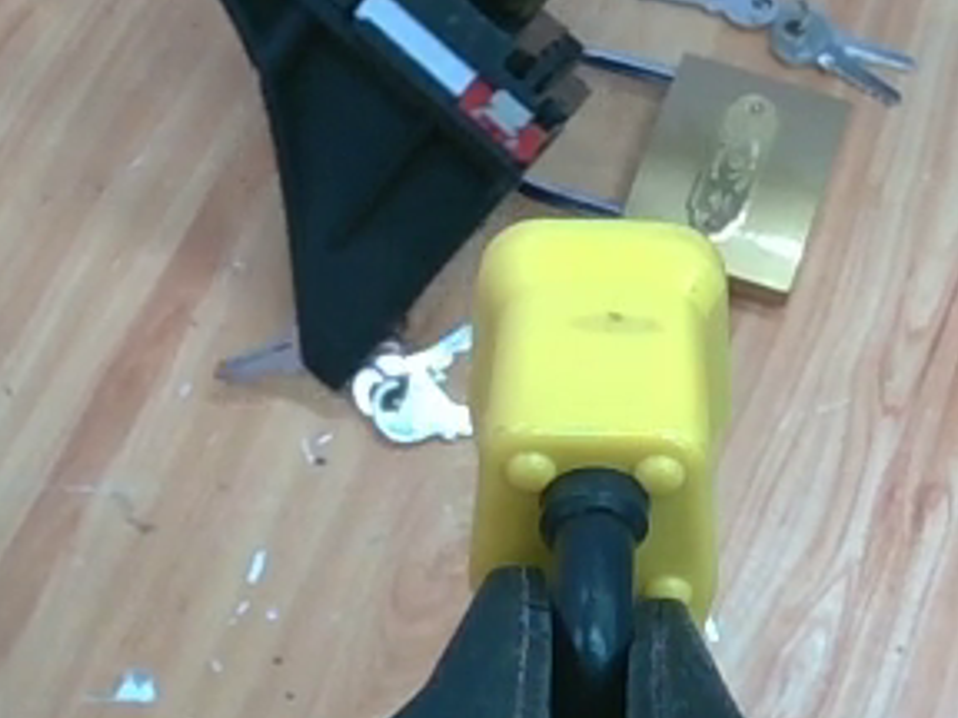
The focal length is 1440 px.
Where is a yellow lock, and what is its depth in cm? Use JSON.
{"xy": [597, 387], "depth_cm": 14.1}
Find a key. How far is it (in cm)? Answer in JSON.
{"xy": [813, 41], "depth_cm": 43.0}
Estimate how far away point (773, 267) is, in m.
0.385
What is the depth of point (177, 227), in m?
0.398
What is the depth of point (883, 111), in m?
0.422
